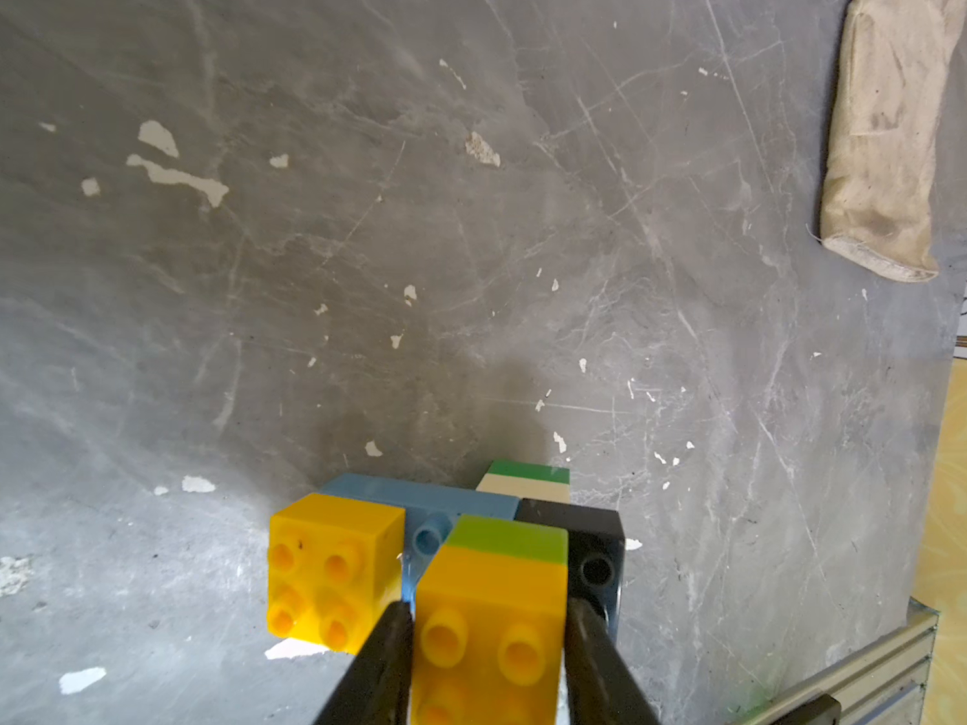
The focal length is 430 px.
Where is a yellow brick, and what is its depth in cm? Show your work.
Location: (336, 539)
Endpoints: (268, 568), (400, 578)
Size in pixels = √((400 − 268)² + (578 − 568)²) = 132 px
True size ≈ 3.4 cm
Depth = focal length × true size ÷ size in pixels = 430 × 3.4 ÷ 132 = 11.1 cm
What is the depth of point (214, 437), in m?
0.14
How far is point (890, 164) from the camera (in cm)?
29.8
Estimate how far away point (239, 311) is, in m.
0.14
